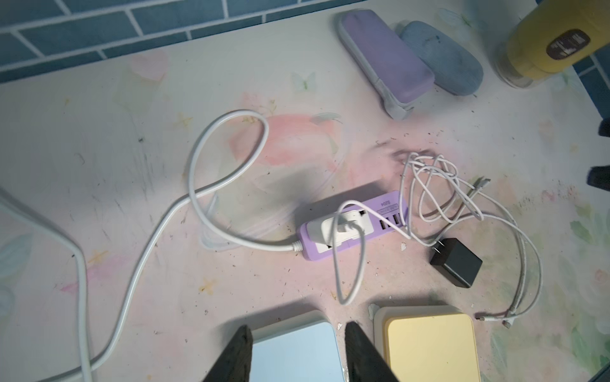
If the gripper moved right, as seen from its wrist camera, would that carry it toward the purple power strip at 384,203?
yes

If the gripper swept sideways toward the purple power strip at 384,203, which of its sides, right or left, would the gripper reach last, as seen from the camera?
right

